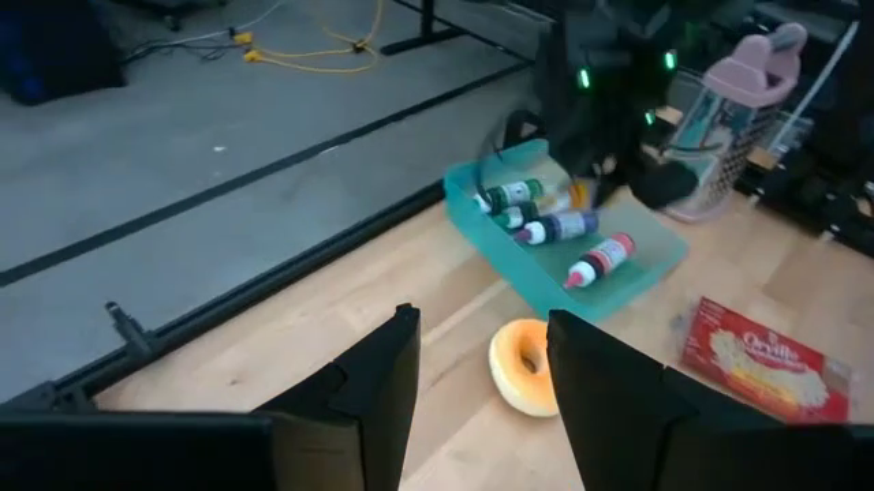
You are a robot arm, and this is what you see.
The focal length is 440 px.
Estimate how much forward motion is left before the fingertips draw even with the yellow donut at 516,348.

278mm

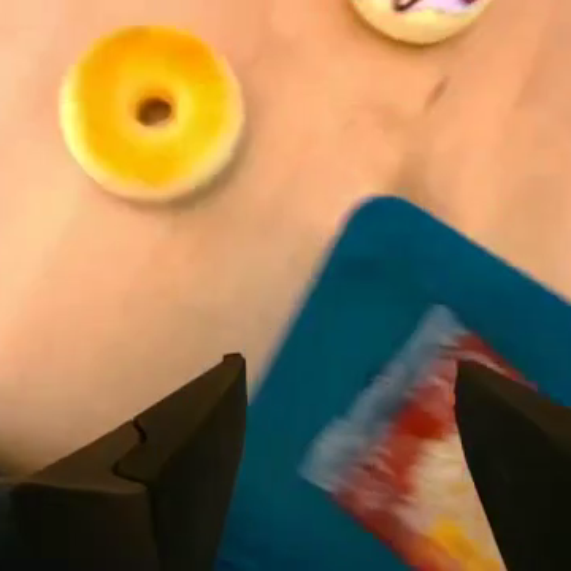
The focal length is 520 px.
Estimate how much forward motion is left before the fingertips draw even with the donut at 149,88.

160mm

